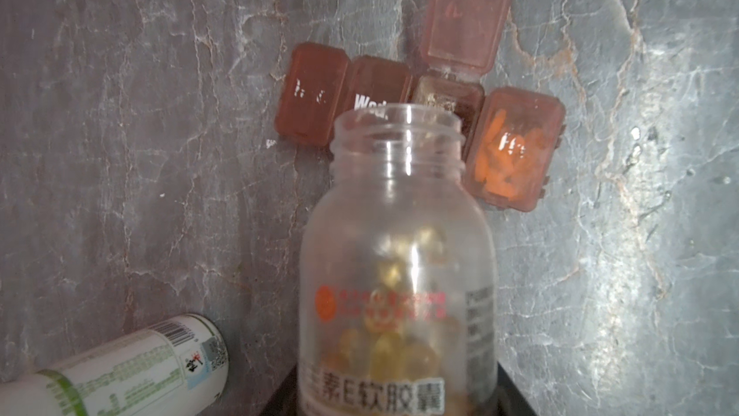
The nearer to the camera, of the bottle seen at (396, 263) and the label seen at (104, 384), is the bottle.
